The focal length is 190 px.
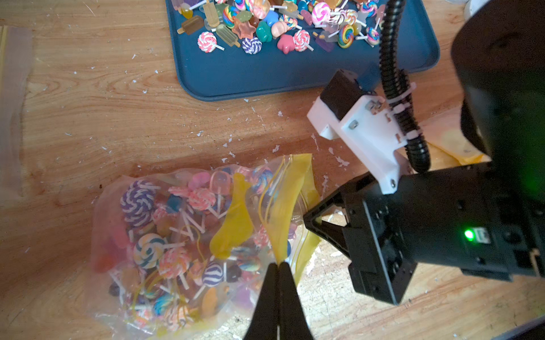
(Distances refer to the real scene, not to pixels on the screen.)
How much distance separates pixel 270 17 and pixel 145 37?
0.529 feet

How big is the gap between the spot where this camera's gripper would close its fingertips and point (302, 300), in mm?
149

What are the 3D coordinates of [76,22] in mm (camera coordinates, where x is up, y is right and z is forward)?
(162, -243, 232)

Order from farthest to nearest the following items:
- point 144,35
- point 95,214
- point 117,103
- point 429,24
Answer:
point 429,24
point 144,35
point 117,103
point 95,214

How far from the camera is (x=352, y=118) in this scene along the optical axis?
0.461ft

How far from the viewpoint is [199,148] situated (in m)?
0.225

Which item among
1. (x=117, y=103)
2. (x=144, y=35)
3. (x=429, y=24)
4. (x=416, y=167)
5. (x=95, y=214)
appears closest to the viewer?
(x=416, y=167)

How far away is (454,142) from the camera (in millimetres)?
278

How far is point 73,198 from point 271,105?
235mm

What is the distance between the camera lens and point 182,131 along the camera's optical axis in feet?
0.741

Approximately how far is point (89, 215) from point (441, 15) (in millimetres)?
569

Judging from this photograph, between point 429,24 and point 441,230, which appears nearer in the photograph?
point 441,230

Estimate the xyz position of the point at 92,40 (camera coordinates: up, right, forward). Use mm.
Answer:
(140, -222, 231)

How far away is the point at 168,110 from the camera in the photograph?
0.228 m

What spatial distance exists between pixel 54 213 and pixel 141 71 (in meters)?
0.168

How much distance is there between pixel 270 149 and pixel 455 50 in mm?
181

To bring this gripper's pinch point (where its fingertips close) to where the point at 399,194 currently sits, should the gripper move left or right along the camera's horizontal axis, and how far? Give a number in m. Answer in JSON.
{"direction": "right", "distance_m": 0.085}

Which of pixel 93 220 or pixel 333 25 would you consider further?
pixel 333 25

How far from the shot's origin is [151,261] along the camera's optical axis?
0.537 ft

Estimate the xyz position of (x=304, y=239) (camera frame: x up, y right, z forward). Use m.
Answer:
(-0.076, 0.031, 0.205)

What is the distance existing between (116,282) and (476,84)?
263 millimetres

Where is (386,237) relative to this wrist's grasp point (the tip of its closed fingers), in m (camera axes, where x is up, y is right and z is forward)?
(0.005, 0.074, 0.032)

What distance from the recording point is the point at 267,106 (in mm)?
248

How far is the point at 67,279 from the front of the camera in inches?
7.22

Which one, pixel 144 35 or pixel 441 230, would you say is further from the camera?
pixel 144 35

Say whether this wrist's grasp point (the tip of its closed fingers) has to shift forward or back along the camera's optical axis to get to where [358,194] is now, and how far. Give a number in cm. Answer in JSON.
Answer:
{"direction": "forward", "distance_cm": 3.3}

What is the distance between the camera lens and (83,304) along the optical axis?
0.596 ft
